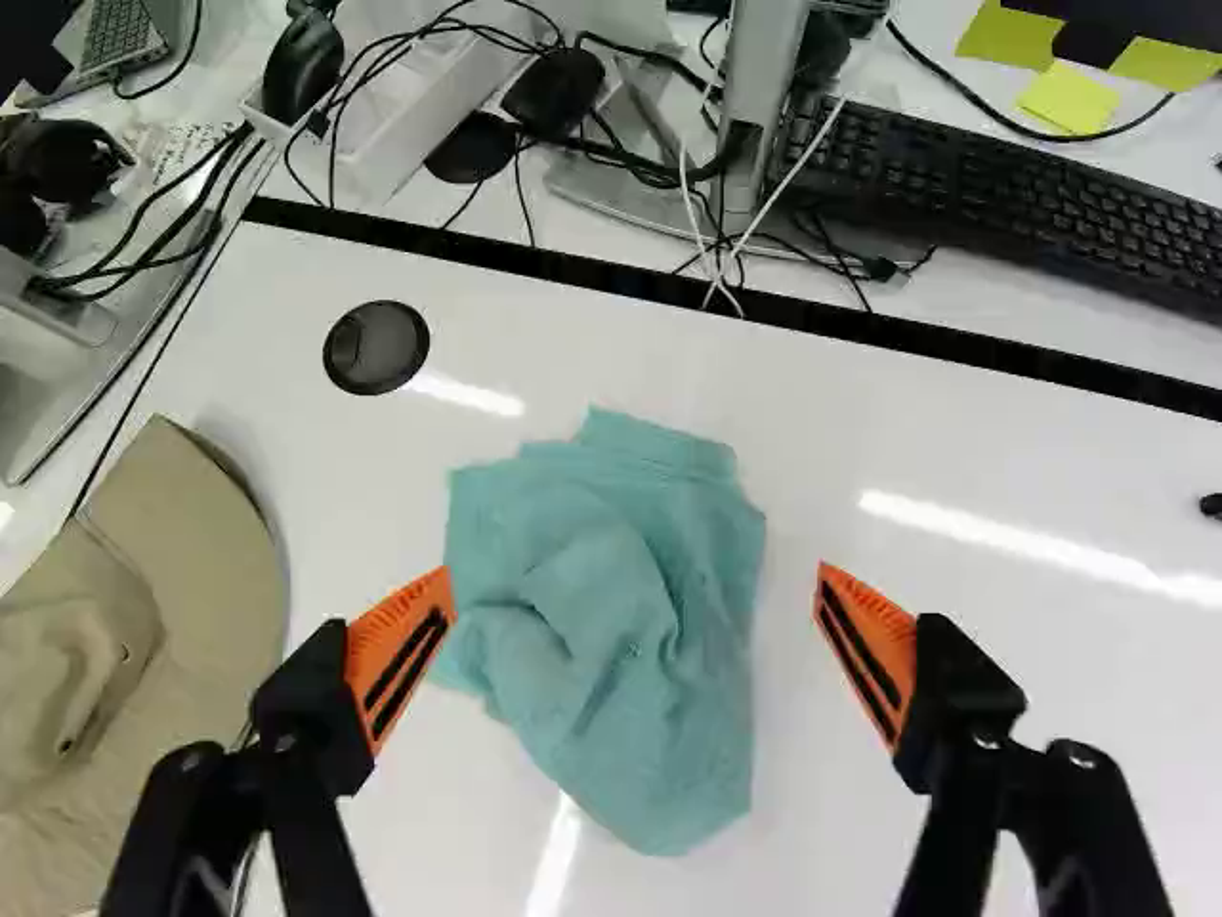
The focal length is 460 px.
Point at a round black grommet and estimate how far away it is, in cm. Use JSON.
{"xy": [377, 348], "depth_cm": 37.5}
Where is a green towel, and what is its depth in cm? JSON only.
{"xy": [608, 652], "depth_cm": 26.1}
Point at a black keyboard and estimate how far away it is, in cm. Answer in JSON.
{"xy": [1041, 209], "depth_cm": 35.9}
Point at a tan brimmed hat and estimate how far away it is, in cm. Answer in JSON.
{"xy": [182, 575], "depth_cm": 30.4}
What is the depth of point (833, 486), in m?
0.337
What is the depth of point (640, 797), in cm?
25.8
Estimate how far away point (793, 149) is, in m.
0.367
